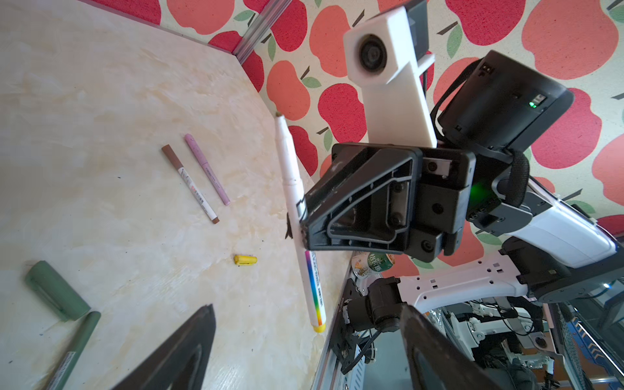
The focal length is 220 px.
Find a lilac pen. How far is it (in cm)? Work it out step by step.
Location: (189, 138)
Opposite edges: (186, 134), (228, 204)
Span in pixels = sqrt((228 - 186)^2 + (204 - 134)^2) = 82 px
Actual span ≈ 13.8 cm
Depth = focal length * actual span / span in pixels = 220 * 13.8 / 82 = 37.0 cm
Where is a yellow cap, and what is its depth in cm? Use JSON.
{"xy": [241, 260], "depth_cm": 35.7}
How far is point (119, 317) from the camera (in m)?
0.22
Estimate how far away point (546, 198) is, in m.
0.24
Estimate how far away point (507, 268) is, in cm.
36.7
